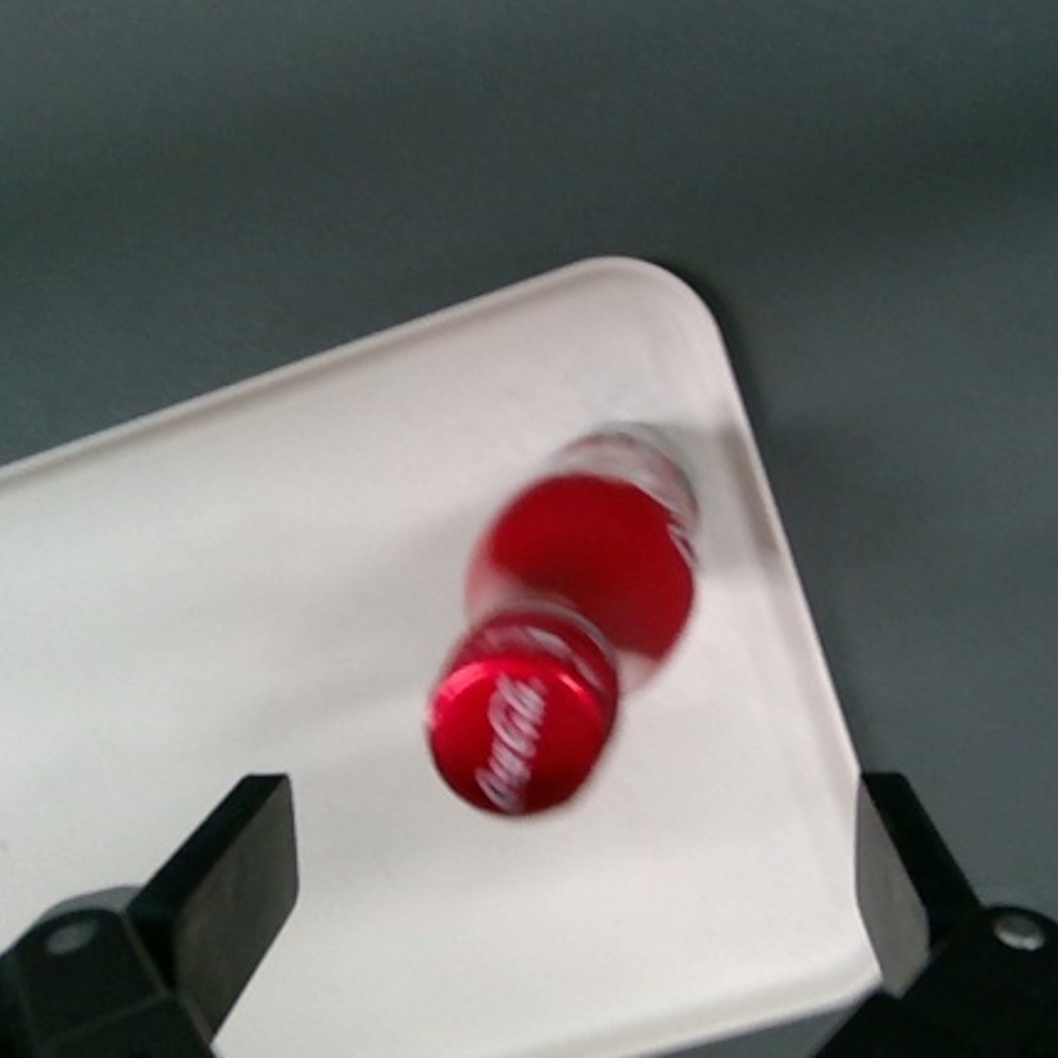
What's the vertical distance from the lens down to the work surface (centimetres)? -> approximately 31.3 cm
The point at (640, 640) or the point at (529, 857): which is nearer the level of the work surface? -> the point at (529, 857)
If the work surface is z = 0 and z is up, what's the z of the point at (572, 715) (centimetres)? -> approximately 15.7 cm
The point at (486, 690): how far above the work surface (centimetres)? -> approximately 15.6 cm
